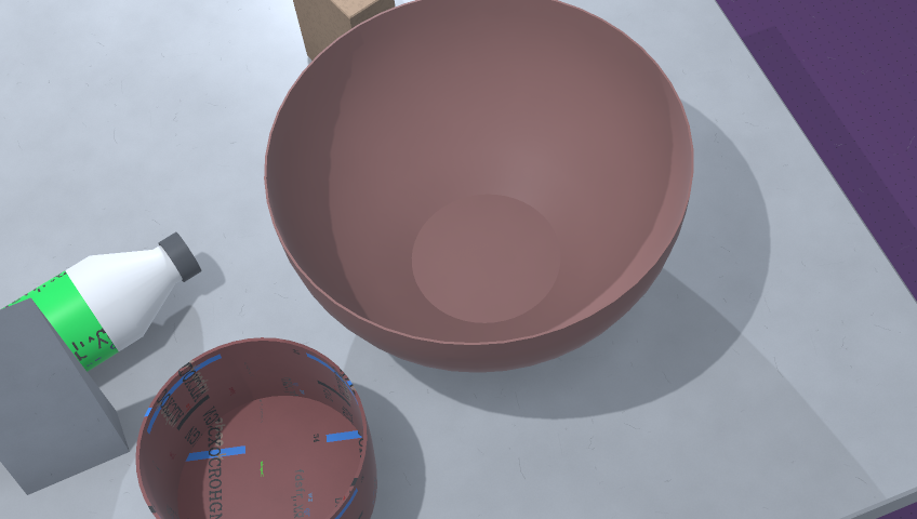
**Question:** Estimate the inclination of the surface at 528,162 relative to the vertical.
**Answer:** approximately 55 deg

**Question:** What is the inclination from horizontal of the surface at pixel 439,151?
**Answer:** approximately 43 deg

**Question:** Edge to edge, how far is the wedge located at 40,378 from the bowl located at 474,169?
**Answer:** approximately 130 mm

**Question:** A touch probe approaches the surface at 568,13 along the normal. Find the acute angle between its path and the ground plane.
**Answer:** approximately 2 deg

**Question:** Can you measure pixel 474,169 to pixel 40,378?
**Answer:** approximately 308 mm

